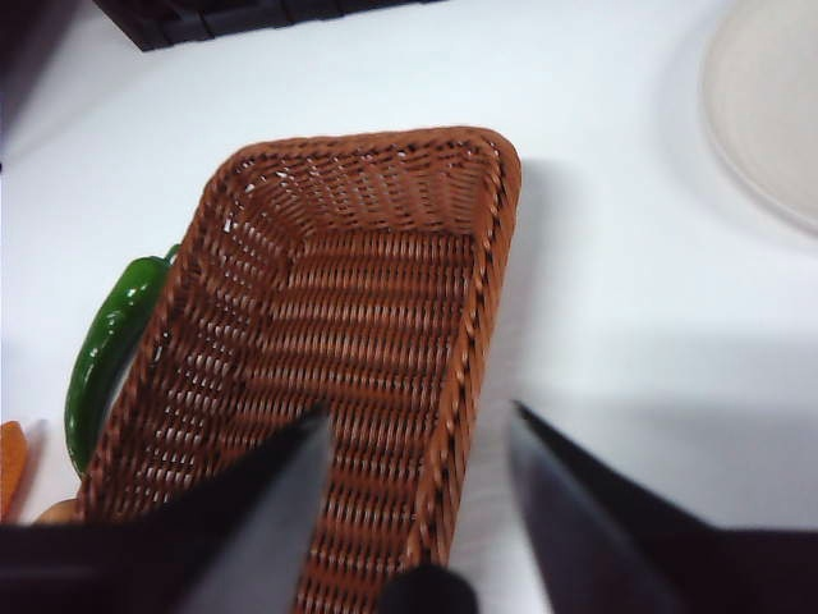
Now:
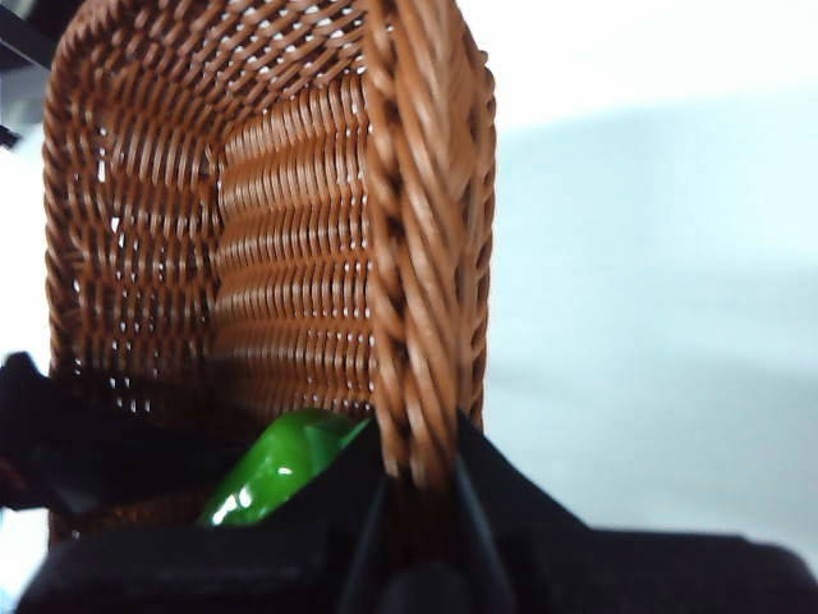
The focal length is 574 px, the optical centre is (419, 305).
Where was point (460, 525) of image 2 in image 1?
on the gripper
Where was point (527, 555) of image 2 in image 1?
on the gripper
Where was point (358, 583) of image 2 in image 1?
on the gripper
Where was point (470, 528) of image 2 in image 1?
on the gripper
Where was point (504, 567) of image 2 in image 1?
on the gripper
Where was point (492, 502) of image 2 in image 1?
on the gripper
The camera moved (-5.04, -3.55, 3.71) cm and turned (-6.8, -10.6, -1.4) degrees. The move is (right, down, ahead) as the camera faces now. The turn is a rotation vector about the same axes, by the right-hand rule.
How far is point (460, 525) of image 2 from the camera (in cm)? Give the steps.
Match in image 1: it moves with the camera, so can't triangulate
Estimated depth ≈ 9.9 cm
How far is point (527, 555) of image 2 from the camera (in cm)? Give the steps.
Match in image 1: it moves with the camera, so can't triangulate
Estimated depth ≈ 6.4 cm
